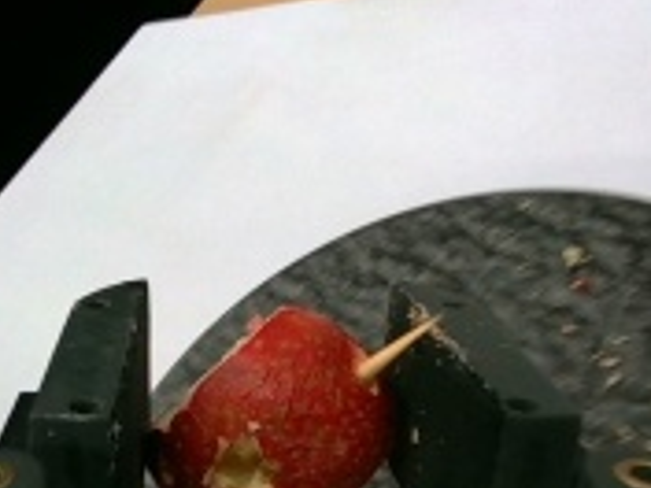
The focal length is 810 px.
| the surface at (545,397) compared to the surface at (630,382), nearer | The surface at (545,397) |
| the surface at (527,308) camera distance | 22.7 centimeters |
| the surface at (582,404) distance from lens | 20.2 centimeters |
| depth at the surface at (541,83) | 31.6 centimeters |
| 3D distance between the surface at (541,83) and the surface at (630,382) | 14.9 centimeters |
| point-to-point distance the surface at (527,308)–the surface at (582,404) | 3.3 centimeters |
